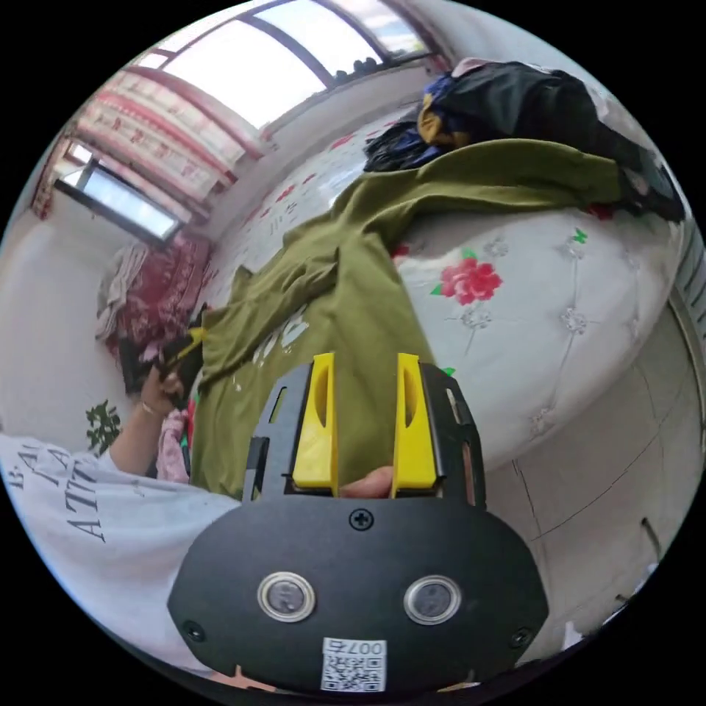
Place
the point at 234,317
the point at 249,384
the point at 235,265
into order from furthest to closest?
1. the point at 235,265
2. the point at 234,317
3. the point at 249,384

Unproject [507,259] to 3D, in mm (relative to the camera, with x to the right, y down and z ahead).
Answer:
(203, -135, 211)

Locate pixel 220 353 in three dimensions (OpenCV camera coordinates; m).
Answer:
(-0.369, -0.023, 0.499)

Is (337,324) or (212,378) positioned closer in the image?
(337,324)

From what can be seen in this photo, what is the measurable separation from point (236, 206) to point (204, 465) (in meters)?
1.913

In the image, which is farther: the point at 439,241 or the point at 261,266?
the point at 261,266

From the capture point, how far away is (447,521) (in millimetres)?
42

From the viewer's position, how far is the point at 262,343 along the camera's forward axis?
1.355 ft

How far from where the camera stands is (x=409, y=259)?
0.292m

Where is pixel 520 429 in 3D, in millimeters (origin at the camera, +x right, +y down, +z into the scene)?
(170, 70, 165)

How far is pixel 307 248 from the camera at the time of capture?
1.494 ft

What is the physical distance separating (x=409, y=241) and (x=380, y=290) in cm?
12.3

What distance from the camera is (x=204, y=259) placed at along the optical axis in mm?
1309

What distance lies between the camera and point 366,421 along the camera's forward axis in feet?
0.746

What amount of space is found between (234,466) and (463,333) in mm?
444

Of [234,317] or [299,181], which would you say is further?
[299,181]

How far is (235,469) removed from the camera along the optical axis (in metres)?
0.325

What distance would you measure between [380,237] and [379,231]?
0.044ft

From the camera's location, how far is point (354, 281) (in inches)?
11.87

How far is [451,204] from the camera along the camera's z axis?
0.847ft

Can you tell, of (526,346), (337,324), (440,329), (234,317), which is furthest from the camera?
(234,317)

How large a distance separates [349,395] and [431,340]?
0.119 meters

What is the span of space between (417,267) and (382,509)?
307mm
